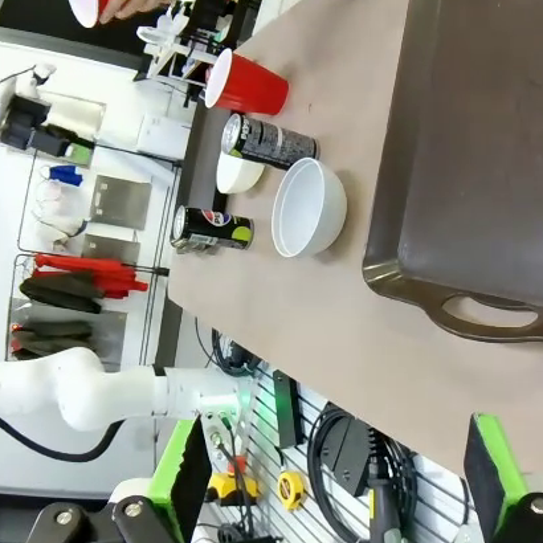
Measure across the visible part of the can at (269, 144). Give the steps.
Real size ≈ 4.8 cm
Edges: (264, 163), (276, 126)
Size in pixels = √((276 - 264)² + (163 - 126)²) = 39 px
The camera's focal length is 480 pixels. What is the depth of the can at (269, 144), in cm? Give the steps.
Depth = focal length · real size / size in pixels = 480 · 4.8 / 39 = 59.1 cm
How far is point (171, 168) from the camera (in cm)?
395.6
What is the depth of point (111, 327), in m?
3.929
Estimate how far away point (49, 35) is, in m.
3.167
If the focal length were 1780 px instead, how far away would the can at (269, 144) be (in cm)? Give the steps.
Depth = focal length · real size / size in pixels = 1780 · 4.8 / 39 = 219.1 cm
